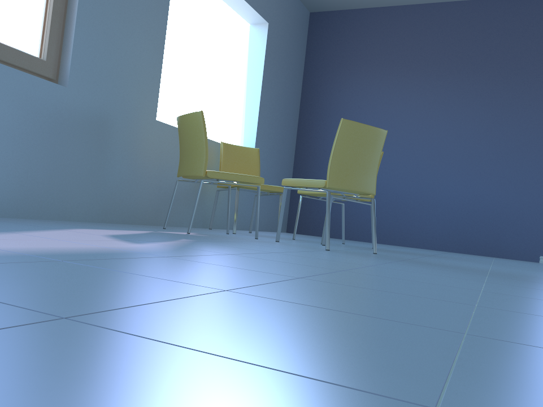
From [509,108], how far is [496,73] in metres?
0.36

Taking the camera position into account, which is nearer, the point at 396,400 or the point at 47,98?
the point at 396,400

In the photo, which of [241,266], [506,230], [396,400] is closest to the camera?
[396,400]

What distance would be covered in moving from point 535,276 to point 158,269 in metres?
1.90

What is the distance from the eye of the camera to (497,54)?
15.8 feet

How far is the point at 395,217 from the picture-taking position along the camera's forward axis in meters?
5.09

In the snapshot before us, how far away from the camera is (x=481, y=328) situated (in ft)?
2.50

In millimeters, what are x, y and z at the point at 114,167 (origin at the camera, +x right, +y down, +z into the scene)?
(-953, -220, 3056)

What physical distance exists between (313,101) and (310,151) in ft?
1.82

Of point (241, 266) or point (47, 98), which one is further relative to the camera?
point (47, 98)

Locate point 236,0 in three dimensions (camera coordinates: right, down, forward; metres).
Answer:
(-0.30, -1.75, 4.33)

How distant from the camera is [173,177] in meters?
3.61

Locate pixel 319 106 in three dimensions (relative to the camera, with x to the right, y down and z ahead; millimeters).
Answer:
(529, -1071, 5520)

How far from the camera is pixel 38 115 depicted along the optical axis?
99.8 inches

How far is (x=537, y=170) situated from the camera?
15.0ft

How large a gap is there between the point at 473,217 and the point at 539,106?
118 cm

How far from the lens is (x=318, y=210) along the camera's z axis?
17.8 feet

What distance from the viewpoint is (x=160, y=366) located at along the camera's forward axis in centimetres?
41

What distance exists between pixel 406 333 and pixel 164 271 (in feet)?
1.79

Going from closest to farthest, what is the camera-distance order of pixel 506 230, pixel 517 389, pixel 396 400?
pixel 396 400, pixel 517 389, pixel 506 230

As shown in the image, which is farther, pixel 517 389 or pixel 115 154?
pixel 115 154

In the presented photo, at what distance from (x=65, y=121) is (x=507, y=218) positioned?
389 centimetres

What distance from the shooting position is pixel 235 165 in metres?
3.96
